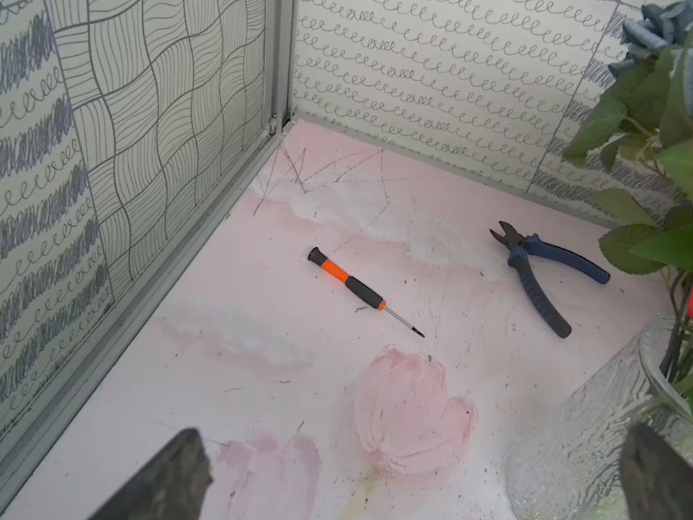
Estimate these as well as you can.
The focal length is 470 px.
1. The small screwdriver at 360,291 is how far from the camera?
49.2 centimetres.
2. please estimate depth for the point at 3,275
36.4 centimetres.
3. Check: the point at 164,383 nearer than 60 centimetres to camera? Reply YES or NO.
YES.
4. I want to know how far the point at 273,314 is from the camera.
47.6 centimetres.
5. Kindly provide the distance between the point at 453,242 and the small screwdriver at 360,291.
14.5 centimetres.
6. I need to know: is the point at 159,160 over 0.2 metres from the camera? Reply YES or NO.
YES.
